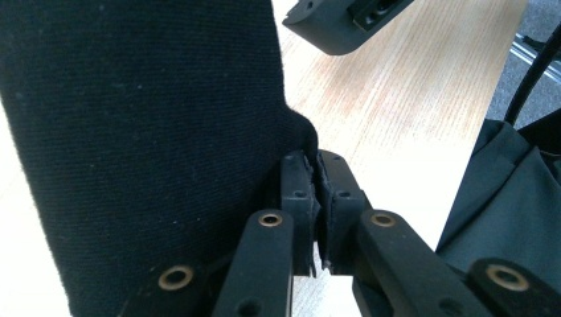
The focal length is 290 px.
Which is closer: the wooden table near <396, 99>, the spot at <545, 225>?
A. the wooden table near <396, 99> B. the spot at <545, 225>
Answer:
A
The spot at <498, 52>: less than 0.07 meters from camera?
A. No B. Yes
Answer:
A
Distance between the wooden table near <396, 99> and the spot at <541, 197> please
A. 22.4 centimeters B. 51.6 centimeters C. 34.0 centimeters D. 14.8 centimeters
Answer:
D
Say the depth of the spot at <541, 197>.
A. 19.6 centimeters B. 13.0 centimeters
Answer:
A
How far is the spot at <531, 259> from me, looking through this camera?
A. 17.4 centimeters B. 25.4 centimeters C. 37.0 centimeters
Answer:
A
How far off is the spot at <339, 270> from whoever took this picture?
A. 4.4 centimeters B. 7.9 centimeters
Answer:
B
